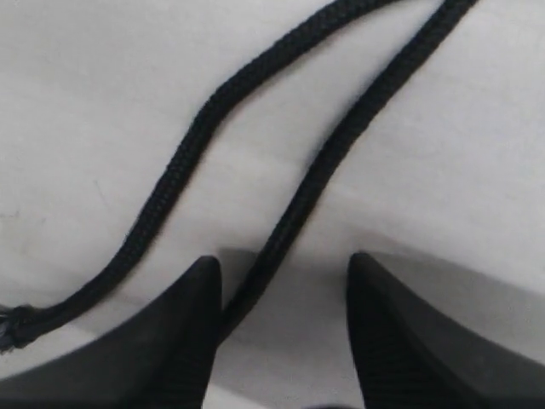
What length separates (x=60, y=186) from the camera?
136 millimetres

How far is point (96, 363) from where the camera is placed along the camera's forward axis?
0.06 metres

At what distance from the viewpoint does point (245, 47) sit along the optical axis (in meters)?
0.12

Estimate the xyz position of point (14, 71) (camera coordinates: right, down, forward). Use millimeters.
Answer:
(-80, -36, 131)

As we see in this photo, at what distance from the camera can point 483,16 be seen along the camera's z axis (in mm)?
105

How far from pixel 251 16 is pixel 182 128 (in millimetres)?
37

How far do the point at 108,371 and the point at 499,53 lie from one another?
110 millimetres

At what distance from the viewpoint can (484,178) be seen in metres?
0.11

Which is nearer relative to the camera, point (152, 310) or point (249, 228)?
point (152, 310)

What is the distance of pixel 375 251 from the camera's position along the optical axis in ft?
0.40

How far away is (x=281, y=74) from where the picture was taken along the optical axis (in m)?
0.12

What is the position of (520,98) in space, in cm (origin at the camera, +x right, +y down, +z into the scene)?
(6.3, -2.2, 10.7)

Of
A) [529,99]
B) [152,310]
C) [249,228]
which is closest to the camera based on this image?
[152,310]

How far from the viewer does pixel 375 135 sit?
0.12 metres

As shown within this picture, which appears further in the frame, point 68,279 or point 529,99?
point 68,279

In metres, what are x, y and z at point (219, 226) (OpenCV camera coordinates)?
(-0.016, 0.012, 0.129)

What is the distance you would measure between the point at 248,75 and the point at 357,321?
7.0 cm

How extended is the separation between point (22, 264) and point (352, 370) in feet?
0.38

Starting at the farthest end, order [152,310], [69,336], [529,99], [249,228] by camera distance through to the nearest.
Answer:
1. [69,336]
2. [249,228]
3. [529,99]
4. [152,310]

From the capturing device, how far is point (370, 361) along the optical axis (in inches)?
3.80

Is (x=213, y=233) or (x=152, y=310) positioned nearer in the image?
(x=152, y=310)

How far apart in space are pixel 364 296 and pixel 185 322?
43 millimetres
